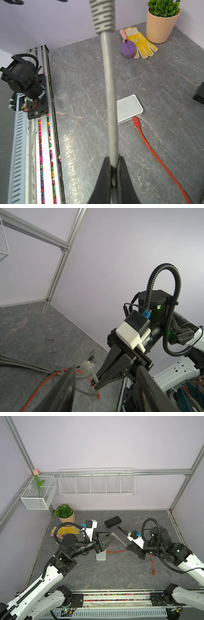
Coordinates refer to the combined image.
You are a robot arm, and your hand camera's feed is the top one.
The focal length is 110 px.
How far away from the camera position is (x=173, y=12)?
1.428 feet

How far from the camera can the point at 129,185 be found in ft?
0.209

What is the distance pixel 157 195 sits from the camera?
279mm

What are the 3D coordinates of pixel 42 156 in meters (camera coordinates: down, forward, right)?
(0.156, 0.378, -0.182)

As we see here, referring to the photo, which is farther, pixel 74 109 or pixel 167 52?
pixel 167 52

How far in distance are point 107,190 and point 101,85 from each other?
42.1 cm

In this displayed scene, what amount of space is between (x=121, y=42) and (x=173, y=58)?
0.266m

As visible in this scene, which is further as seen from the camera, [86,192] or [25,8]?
[25,8]

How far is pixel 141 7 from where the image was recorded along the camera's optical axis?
624 millimetres

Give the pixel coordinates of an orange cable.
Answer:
[159,159]

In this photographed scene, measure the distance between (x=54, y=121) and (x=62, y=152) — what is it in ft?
0.380

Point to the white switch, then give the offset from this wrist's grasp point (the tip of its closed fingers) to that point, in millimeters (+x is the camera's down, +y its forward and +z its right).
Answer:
(129,108), offset (-29, 285, 87)

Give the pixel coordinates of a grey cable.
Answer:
[109,91]

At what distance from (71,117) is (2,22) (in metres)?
0.527

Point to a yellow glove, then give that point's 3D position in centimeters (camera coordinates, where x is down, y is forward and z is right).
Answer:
[140,42], at (-28.5, 55.9, 19.7)

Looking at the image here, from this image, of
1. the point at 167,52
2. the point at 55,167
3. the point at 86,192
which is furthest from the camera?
the point at 167,52

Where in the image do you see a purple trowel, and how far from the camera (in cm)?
(127, 47), 52.7 cm

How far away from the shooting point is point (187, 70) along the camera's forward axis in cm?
44.3

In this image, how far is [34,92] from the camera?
43.9cm

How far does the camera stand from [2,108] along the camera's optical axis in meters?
0.484

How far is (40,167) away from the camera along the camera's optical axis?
14.21 inches

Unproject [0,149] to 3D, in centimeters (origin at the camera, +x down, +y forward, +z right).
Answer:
(14.2, 40.3, -31.9)
